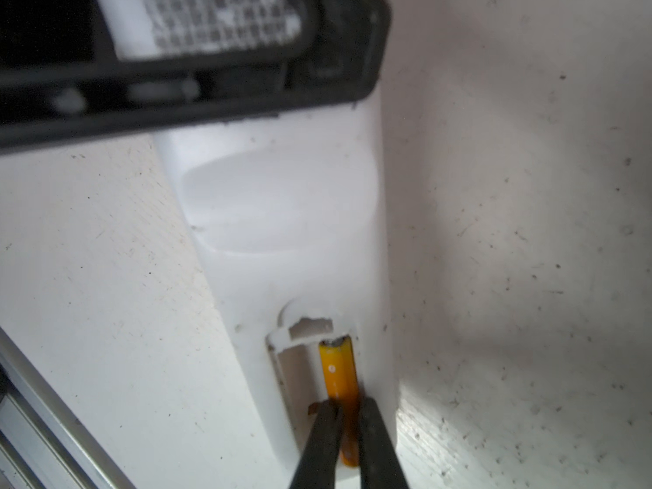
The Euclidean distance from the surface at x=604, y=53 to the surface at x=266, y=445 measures 21.9cm.
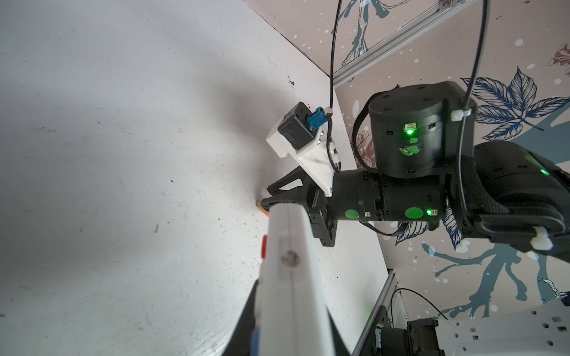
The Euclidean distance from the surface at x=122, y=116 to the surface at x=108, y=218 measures 9.2cm.
